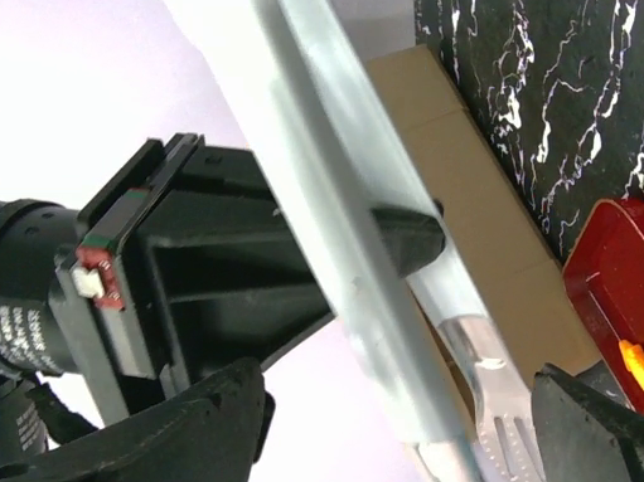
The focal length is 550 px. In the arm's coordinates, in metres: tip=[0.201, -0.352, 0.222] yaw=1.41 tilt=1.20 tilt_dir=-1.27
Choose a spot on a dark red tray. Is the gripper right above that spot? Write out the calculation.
Dark red tray: at (643, 301)
Going straight down, the gripper lands: right of the picture
Gap right in the picture: about -0.009 m
Gap up in the picture: about -0.257 m
Picture right, in the arm's axes = (cos(yaw), sin(yaw)) = (cos(1.41), sin(1.41)) = (0.160, 0.987)
Picture up, in the arm's axes = (-sin(yaw), cos(yaw)) = (-0.987, 0.160)
Move = gap right * picture right + gap up * picture up = -0.009 * (0.160, 0.987) + (-0.257) * (-0.987, 0.160) = (0.252, -0.050) m
New position = tip + move = (0.201, -0.352) + (0.252, -0.050) = (0.453, -0.402) m
Distance to move = sqrt(0.252^2 + (-0.050)^2) = 0.257 m
Lined up (within 0.02 m)? 0.257 >= 0.02, so no
